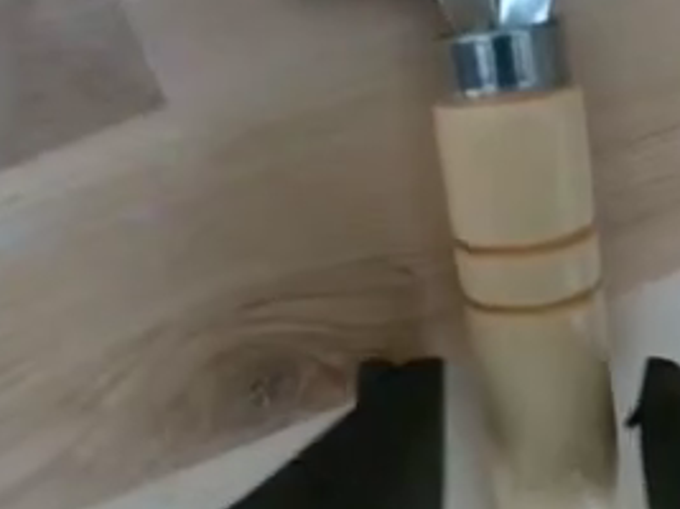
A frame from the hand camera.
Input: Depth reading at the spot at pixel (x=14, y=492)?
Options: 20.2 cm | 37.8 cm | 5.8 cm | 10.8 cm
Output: 10.8 cm
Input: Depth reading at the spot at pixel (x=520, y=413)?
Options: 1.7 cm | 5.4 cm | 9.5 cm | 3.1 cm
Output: 9.5 cm
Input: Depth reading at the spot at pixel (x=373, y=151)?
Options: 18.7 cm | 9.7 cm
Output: 9.7 cm
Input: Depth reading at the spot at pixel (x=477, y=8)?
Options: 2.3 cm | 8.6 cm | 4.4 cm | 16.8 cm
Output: 8.6 cm
